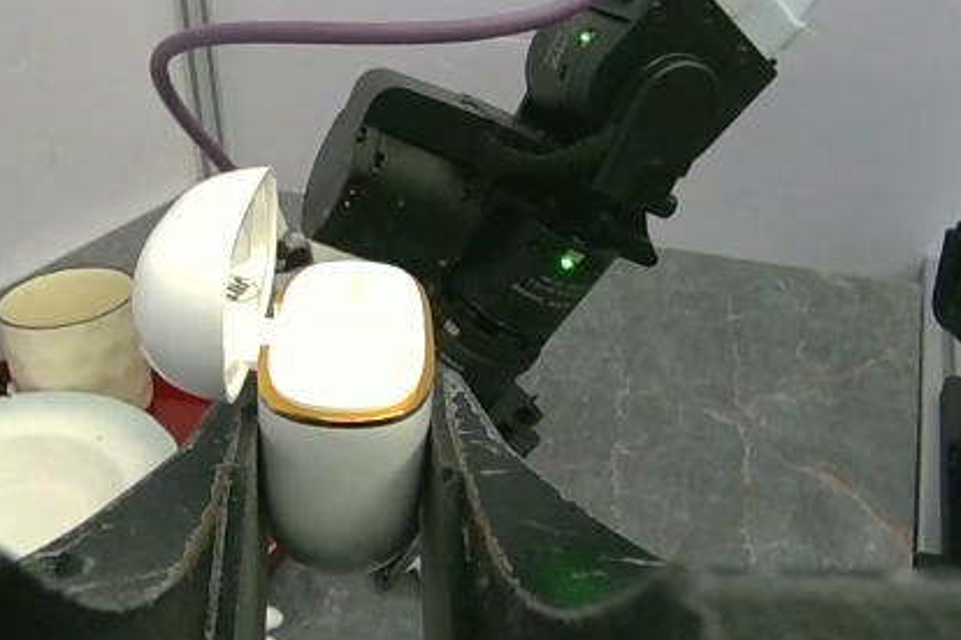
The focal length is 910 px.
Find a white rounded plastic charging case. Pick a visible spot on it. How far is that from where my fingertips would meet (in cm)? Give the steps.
Where the fingertips would meet: pixel (353, 394), depth ≈ 14.9 cm
White rounded plastic charging case: pixel (342, 358), depth ≈ 11.6 cm
Ahead = object depth - fingertip depth = 11.6 - 14.9 = -3.3 cm
Right of the fingertips ≈ -0.1 cm
Down from the fingertips ≈ -0.9 cm
Straight-line distance = √(ahead² + right² + down²) = √((-3.3)² + (-0.1)² + (-0.9)²) = 3.4 cm
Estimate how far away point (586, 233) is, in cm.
34.3
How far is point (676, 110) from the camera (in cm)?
30.7
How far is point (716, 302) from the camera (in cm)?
70.0
